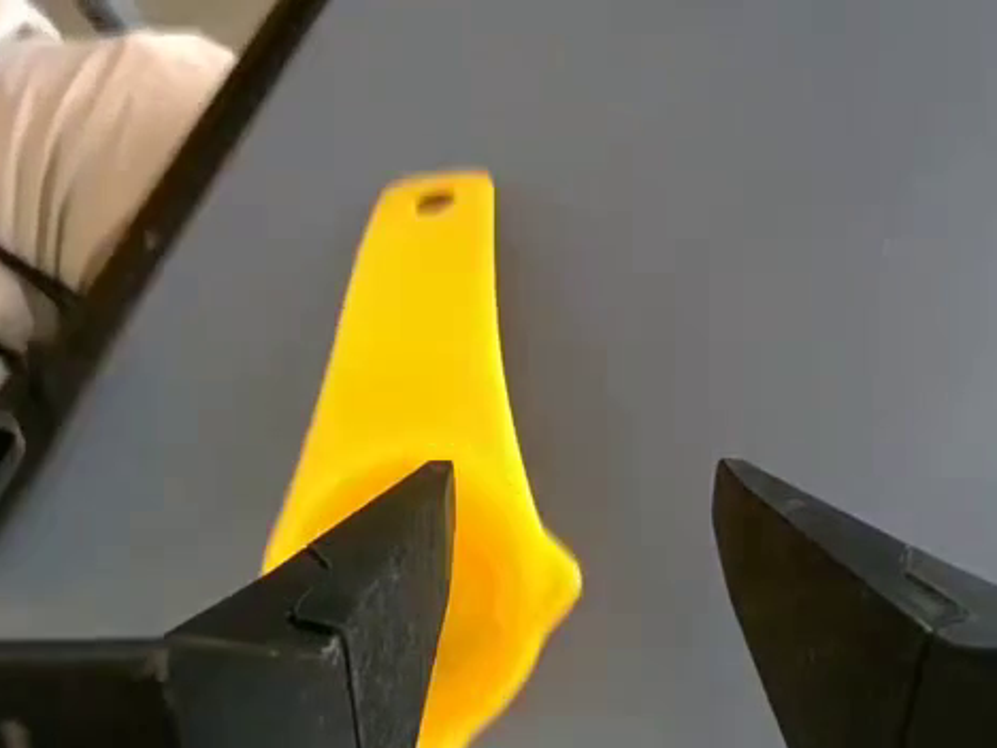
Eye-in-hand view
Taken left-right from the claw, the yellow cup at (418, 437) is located 2.8cm left.
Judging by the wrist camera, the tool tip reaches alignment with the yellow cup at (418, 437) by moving up.
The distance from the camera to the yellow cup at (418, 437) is 10.7cm.
